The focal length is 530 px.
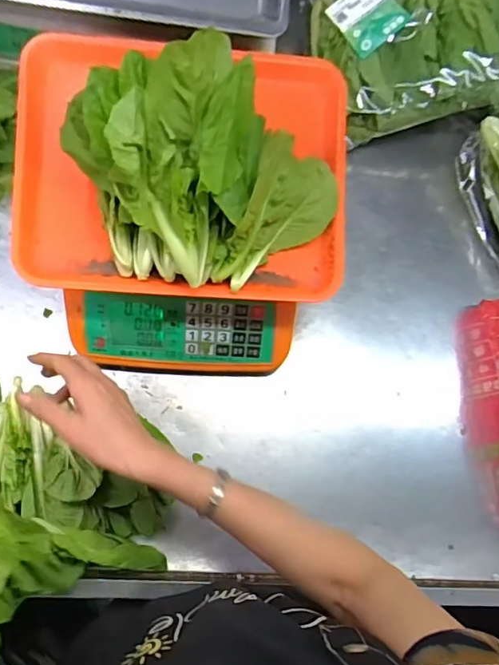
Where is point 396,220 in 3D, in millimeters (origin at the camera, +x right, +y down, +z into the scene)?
(166, -117, 642)

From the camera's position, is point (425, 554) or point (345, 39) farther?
point (345, 39)

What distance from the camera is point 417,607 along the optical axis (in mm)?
354

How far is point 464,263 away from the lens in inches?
25.08

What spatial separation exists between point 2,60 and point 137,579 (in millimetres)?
537

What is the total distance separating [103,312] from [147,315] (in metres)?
0.042

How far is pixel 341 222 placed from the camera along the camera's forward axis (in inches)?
20.15

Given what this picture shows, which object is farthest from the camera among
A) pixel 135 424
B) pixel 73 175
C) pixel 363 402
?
pixel 363 402

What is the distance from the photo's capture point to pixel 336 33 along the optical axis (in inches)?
24.98

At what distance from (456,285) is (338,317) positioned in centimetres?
14.5

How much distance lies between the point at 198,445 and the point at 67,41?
1.272 feet

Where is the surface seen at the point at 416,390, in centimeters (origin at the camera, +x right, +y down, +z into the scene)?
(18.8, 7.1, 59.6)

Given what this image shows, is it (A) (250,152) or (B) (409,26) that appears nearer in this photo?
(A) (250,152)

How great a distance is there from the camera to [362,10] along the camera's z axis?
2.061 ft

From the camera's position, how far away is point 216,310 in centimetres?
53.3

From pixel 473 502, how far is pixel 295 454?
0.200 m

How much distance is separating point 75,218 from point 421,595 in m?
0.430

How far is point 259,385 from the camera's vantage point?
58.3cm

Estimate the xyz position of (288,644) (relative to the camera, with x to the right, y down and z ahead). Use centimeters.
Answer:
(2.4, 19.3, 29.2)

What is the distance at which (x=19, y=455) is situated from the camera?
0.488 metres

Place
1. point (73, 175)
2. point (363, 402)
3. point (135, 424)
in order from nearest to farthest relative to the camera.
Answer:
point (135, 424)
point (73, 175)
point (363, 402)

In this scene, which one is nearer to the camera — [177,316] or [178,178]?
[178,178]

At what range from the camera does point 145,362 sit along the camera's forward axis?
1.828 ft
